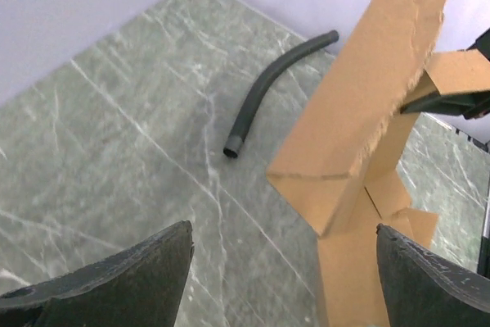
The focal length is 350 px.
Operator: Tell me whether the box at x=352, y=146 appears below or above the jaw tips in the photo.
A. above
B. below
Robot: A
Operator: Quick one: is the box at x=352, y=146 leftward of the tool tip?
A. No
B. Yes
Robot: A
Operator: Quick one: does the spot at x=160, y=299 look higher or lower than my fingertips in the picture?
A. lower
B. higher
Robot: A
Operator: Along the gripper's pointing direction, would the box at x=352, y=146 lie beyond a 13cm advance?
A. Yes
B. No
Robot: B
